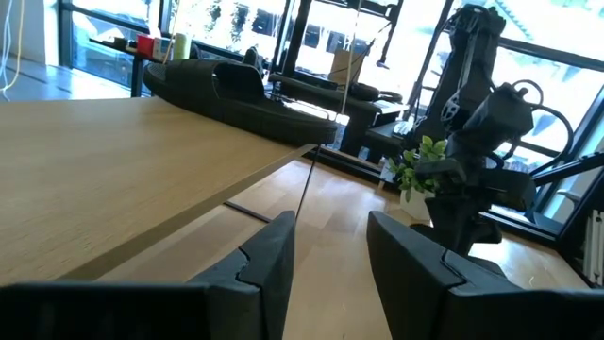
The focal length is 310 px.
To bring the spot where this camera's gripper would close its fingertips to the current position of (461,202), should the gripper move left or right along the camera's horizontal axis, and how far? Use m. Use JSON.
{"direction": "right", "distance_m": 0.191}

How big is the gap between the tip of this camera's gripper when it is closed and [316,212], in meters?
0.44

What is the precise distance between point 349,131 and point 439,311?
109.0 cm

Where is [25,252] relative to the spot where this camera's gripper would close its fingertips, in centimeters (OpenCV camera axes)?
(-11.9, 1.2, 0.8)

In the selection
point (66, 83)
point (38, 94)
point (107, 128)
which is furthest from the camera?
point (66, 83)

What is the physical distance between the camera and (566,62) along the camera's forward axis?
258.3 cm

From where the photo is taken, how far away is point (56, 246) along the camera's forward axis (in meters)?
0.12

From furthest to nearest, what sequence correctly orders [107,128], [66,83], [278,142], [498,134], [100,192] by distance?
[66,83], [498,134], [278,142], [107,128], [100,192]

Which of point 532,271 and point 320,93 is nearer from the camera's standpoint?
point 532,271

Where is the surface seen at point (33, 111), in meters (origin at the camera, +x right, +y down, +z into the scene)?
(-0.214, -0.049, 0.238)

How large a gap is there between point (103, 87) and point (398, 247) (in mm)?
4323

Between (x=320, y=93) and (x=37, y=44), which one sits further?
(x=37, y=44)

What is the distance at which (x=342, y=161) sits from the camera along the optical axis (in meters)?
0.81

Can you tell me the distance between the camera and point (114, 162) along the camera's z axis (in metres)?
0.20

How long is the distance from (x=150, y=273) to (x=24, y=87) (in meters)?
3.79

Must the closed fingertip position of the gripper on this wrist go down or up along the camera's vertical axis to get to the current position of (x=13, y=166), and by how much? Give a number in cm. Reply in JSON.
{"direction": "up", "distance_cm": 2.3}

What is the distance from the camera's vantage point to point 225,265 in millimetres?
65

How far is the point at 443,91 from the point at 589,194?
1.270ft

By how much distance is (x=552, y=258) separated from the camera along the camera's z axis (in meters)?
0.64

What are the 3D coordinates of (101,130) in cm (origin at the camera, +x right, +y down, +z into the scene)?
(-16.3, -3.4, 24.2)

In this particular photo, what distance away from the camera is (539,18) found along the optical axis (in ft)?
8.32

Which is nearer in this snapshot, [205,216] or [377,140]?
[205,216]

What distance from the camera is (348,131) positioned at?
1.13 meters

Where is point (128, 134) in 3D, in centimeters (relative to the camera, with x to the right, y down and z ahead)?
(-14.5, -3.2, 24.9)

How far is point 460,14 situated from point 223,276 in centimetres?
67.8

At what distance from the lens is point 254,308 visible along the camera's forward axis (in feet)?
0.17

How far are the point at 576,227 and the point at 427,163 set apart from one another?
0.51 m
